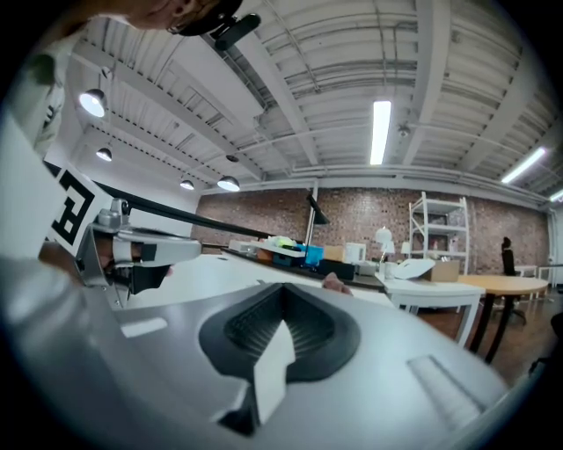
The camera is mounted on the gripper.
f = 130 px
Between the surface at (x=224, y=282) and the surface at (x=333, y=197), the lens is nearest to the surface at (x=224, y=282).
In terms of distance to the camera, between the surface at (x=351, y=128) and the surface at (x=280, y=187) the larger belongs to the surface at (x=280, y=187).
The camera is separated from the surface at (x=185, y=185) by 13 feet.
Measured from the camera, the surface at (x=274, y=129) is 8 feet away.
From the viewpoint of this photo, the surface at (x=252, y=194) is 14 feet away.
